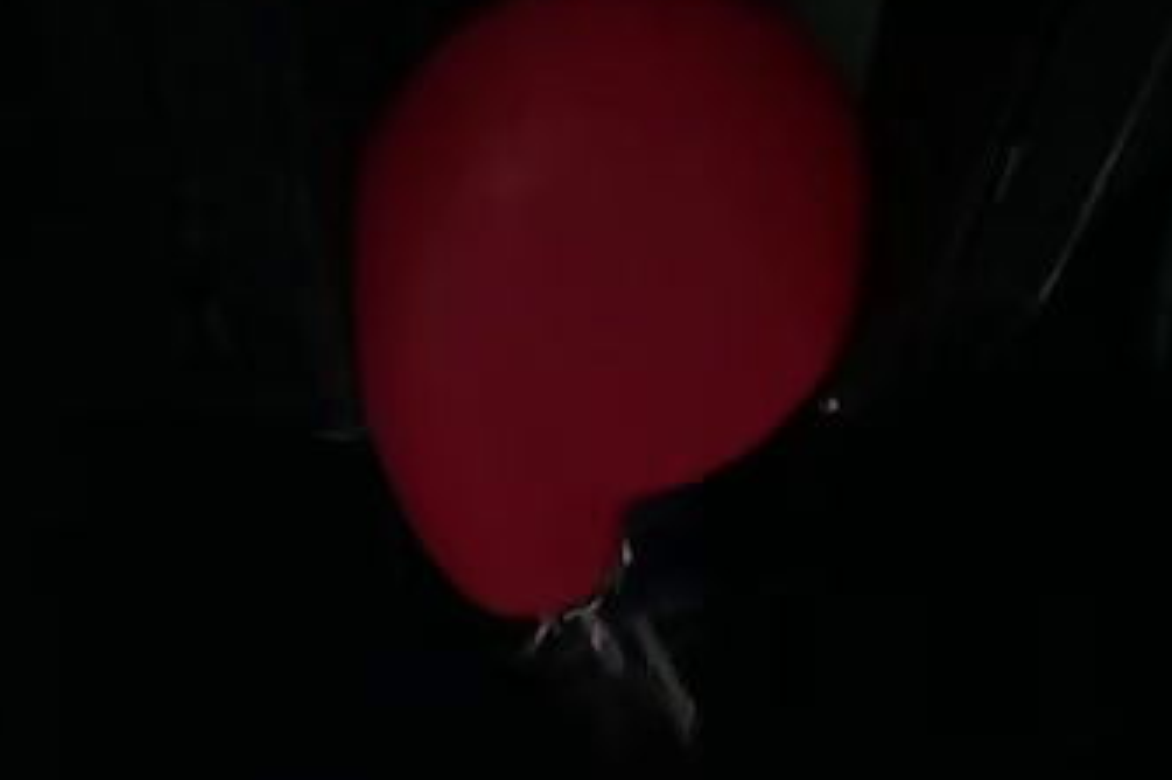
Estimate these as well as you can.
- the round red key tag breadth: 35 mm
